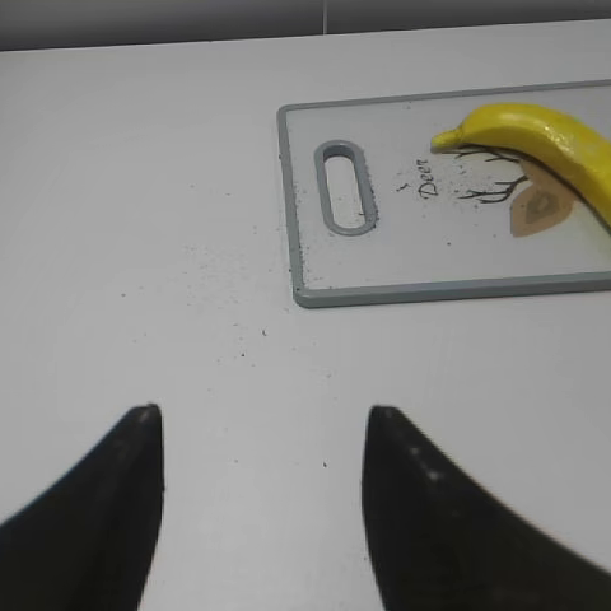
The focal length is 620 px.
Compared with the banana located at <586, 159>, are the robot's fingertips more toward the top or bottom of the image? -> bottom
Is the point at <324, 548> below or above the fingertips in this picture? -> below
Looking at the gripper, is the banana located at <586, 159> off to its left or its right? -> right
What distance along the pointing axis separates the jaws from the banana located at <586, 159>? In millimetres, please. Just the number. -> 355
